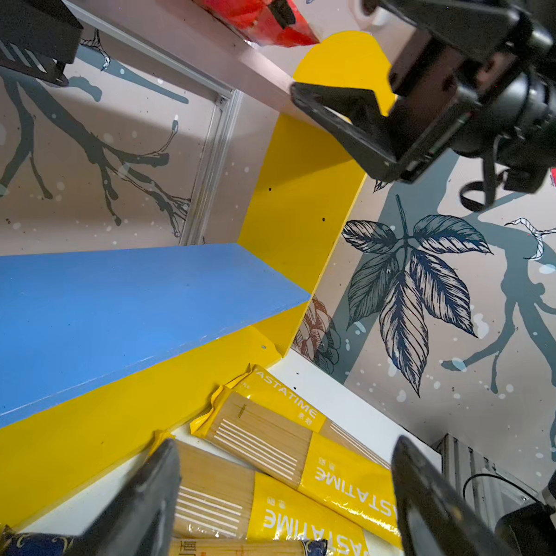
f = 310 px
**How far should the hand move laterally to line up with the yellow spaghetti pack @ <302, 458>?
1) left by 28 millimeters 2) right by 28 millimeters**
2

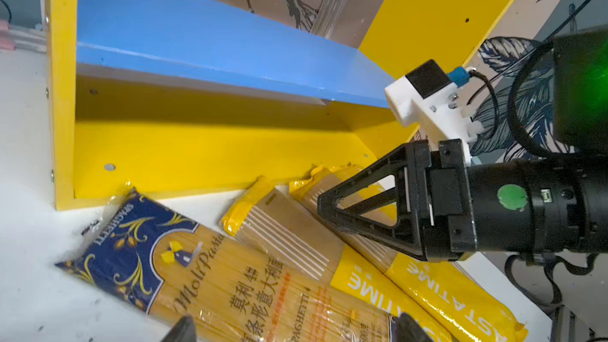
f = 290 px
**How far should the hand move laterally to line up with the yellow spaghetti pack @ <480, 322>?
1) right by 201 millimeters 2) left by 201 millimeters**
1

